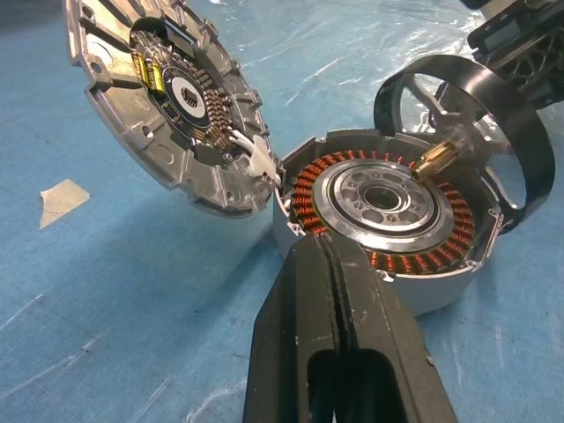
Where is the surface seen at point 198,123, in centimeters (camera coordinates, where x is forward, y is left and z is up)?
(12.0, 2.9, 3.2)

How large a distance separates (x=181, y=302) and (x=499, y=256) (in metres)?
0.147

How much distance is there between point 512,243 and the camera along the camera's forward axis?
17.0 cm

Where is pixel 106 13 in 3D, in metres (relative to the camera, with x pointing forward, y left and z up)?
(0.095, 0.050, 0.057)

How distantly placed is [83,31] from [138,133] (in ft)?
0.097

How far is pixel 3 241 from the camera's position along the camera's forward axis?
6.31 inches

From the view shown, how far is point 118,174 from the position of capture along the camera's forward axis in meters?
0.201

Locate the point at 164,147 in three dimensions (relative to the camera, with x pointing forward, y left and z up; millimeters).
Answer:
(92, 32, 18)

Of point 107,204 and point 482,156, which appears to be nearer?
point 482,156

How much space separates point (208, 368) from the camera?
120 mm

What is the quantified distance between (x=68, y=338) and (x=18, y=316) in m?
0.024

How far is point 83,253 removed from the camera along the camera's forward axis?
15.5 cm

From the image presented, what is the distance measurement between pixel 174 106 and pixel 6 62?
1.080 feet

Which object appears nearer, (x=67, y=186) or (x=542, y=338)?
(x=542, y=338)

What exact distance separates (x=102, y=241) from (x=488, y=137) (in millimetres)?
174

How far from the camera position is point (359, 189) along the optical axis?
152mm

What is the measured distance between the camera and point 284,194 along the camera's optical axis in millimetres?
149

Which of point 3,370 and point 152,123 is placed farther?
point 3,370

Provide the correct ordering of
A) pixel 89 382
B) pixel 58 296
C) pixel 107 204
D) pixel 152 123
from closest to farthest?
pixel 152 123 → pixel 89 382 → pixel 58 296 → pixel 107 204

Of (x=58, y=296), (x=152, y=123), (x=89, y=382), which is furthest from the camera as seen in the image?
(x=58, y=296)

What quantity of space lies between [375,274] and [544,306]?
0.381 feet

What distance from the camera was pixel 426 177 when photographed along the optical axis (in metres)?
0.158

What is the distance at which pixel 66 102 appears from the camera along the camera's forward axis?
0.267 m
